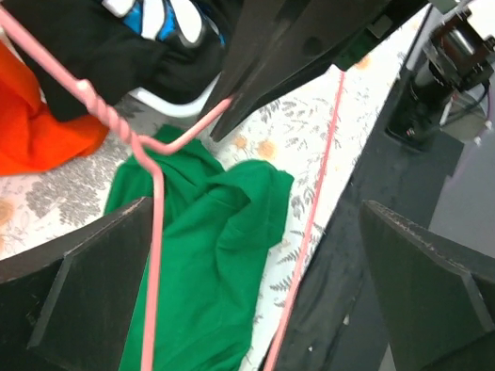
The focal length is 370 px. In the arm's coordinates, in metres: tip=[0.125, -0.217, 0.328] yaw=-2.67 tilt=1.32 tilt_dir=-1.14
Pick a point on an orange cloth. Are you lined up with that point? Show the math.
Orange cloth: pixel (15, 137)
Spot straight below the gripper: (222, 286)
Gap right in the image ≈ -0.255 m
Gap up in the image ≈ 0.167 m
Image right, in the arm's axes = (cos(yaw), sin(yaw)) = (cos(-2.67), sin(-2.67)) = (-0.891, -0.454)
Image up, in the arm's axes = (-sin(yaw), cos(yaw)) = (0.454, -0.891)
Move = gap right × image right + gap up × image up = -0.255 × (-0.891, -0.454) + 0.167 × (0.454, -0.891) = (0.303, -0.033) m
Target = tip + move = (0.125, -0.217) + (0.303, -0.033) = (0.428, -0.250) m
Distance to move = √(0.303² + (-0.033)²) = 0.305 m
Lined up (within 0.02 m)? 0.305 ≥ 0.02, so no
